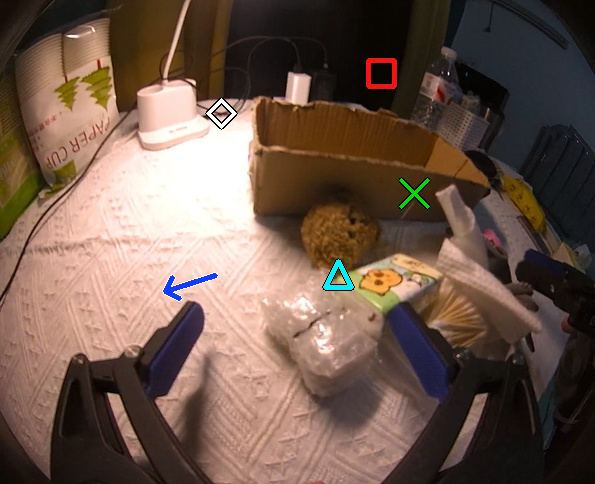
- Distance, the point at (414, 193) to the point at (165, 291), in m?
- 0.220 m
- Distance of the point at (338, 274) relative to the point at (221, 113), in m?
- 0.334 m
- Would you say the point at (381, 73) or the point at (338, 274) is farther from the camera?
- the point at (381, 73)
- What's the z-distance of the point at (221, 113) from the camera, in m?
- 0.329 m
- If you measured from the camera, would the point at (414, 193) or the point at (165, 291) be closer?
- the point at (165, 291)
